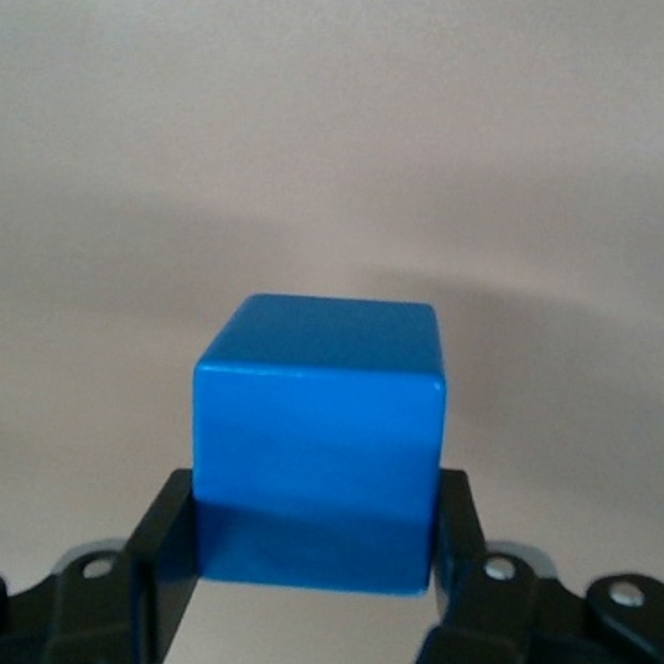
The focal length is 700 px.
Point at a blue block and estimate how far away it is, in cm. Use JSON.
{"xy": [318, 392], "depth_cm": 13.4}
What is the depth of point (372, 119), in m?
0.258
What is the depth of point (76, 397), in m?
0.303
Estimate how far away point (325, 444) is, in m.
0.136
